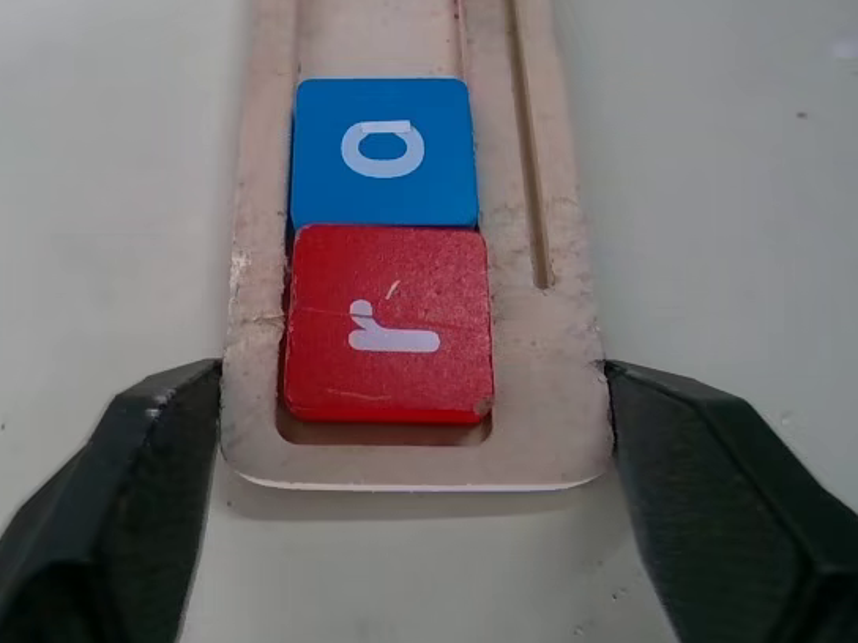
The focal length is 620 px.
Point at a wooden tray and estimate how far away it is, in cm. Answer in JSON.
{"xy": [470, 18], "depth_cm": 12.3}
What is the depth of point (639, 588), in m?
0.088
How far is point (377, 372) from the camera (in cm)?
9.2
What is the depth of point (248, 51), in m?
0.128
